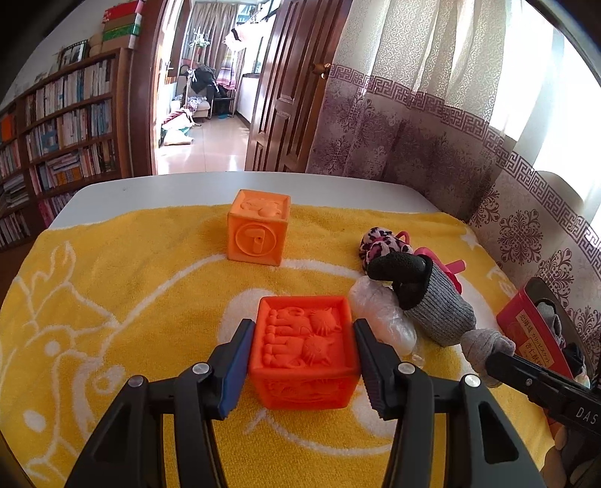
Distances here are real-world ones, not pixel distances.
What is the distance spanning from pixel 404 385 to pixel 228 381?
0.063 m

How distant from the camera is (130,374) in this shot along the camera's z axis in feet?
0.368

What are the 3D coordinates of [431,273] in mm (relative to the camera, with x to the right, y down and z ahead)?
(99, 7, 160)

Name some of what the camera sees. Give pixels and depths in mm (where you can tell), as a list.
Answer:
- paler orange cube [259, 233]: 200 mm
- yellow towel [131, 300]: 154 mm
- red-orange embossed cube [304, 349]: 103 mm
- clear plastic bag [382, 322]

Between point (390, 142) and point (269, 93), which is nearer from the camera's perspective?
point (390, 142)

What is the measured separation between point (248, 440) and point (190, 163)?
7.907 ft

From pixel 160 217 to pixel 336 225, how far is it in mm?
226

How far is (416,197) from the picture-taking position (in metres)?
0.500

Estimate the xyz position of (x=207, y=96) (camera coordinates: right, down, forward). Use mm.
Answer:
(-1706, -2942, 2989)

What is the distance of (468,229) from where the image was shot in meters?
0.395

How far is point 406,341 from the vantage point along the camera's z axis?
153mm

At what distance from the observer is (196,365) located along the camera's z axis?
0.076m

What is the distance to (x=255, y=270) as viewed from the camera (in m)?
0.214

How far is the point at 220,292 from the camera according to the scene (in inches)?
7.33

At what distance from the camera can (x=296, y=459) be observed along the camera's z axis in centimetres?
10.3

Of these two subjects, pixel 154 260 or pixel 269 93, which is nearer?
pixel 154 260

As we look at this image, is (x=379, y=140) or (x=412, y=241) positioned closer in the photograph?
(x=412, y=241)

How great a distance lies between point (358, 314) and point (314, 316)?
7.4cm
